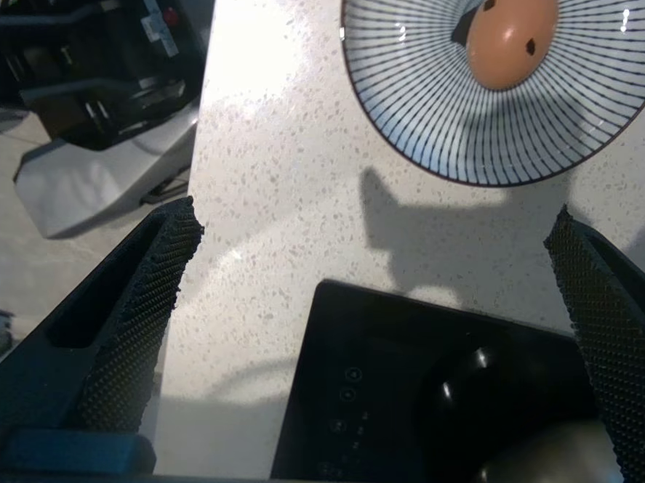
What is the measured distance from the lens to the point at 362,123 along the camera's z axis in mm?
302

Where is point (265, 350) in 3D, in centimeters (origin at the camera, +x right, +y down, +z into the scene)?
(-4.4, 8.3, 35.9)

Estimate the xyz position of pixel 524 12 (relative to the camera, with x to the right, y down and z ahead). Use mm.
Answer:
(101, -114, 232)

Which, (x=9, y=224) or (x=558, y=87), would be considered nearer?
(x=558, y=87)

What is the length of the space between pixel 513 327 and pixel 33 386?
0.322 metres

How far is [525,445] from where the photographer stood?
330 millimetres

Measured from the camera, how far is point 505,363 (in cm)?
34.1

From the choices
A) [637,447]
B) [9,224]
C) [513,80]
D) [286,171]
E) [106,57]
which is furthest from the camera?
[9,224]

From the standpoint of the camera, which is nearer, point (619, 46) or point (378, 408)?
point (619, 46)

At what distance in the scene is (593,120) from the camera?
0.882 feet

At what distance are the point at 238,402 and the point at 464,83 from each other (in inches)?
11.23

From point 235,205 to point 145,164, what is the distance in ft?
2.164

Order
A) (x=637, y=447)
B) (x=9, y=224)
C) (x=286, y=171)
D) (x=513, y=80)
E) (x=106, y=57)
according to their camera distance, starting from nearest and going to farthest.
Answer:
(x=637, y=447), (x=513, y=80), (x=286, y=171), (x=106, y=57), (x=9, y=224)

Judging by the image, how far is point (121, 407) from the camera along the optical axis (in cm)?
8.4

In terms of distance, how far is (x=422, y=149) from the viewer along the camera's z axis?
0.290m

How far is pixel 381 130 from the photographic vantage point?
28.3cm

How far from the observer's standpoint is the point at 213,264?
341 millimetres

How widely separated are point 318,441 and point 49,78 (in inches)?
29.61

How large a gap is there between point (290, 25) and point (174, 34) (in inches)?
24.90

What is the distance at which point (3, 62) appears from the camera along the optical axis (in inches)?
26.38

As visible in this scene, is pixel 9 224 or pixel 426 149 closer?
pixel 426 149

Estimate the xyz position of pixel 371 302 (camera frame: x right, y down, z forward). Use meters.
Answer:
(0.035, 0.043, 0.336)

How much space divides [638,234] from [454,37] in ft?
0.591
